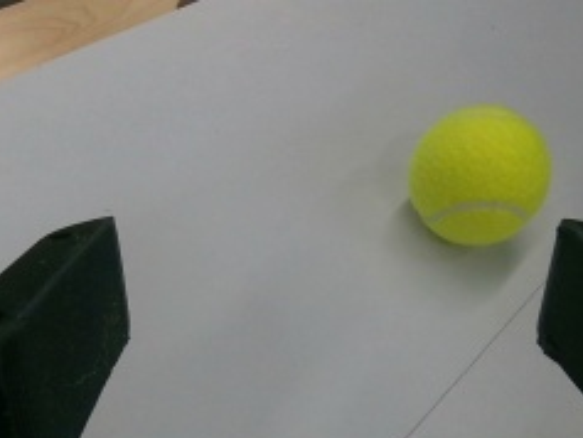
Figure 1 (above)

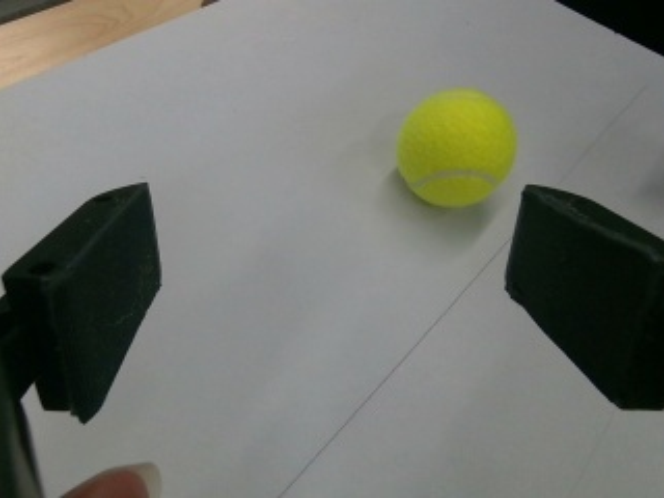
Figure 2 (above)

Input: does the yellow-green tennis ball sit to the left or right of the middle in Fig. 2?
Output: Right.
